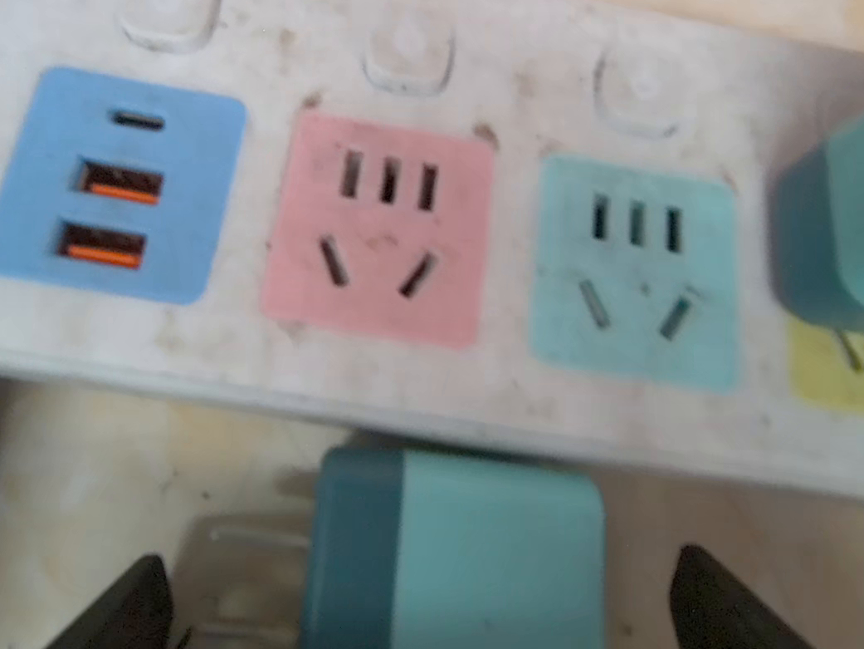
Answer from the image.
The three-part move needed to put the fingertips on the free pink socket is 0.4 centimetres to the left, 5.3 centimetres up and 2.1 centimetres forward.
The side-to-side move that centers the gripper on the teal plug is 0.6 centimetres to the right.
